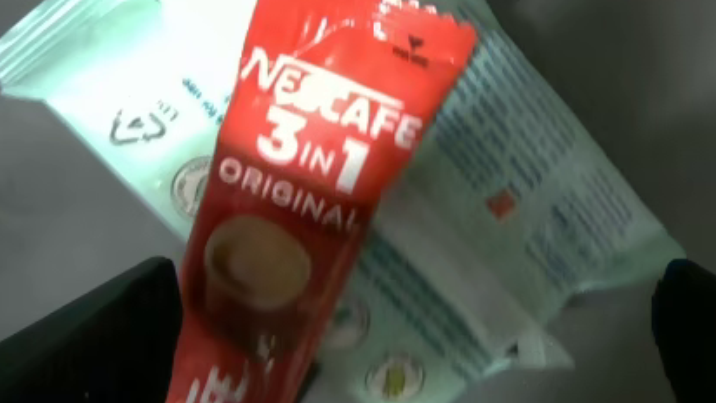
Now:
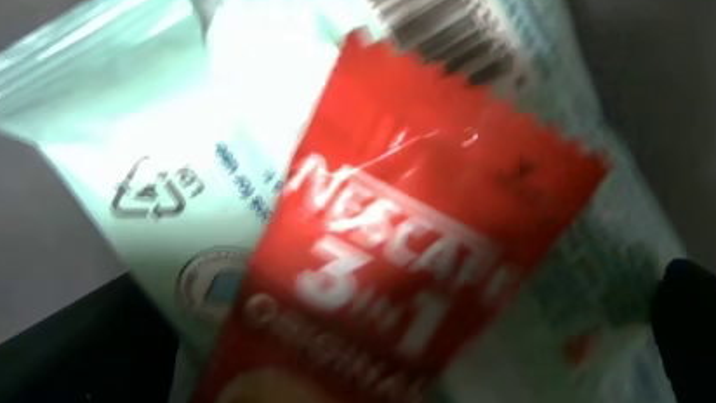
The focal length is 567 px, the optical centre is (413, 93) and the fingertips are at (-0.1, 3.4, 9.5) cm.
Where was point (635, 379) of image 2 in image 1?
[555, 225]
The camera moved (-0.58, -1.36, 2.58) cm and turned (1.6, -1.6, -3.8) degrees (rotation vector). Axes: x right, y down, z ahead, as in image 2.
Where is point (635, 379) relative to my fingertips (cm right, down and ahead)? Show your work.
Match in image 1: (555, 225)
Lens distortion: small
With the camera's turn undone = (555, 225) rotated by (-1.6, 1.6, 3.8) degrees = (563, 253)
Parallax in y = 253 - 379 = -126 px
Pixels from centre = 253 - 93 = 160 px
Depth = (focal length * move down - pixels from centre * move ahead) / parallax = (567 * (-1.36) - 160 * 2.58) / (-126) = (-771.12 - 412.8) / (-126) = -1183.92 / (-126) = 9.4 cm
Right of the camera = (x - centre x) * depth / focal length = (635 - 413) * 9.4 / 567 = 3.7 cm
Down from the camera = (y - centre y) * depth / focal length = (379 - 93) * 9.4 / 567 = 4.7 cm
From the fingertips = (right, down, depth) - fingertips = (3.7, 4.7, 9.4) - (-0.1, 3.4, 9.5) = (3.8, 1.3, -0.1) cm
Would closing now pinch that exact spot? maybe
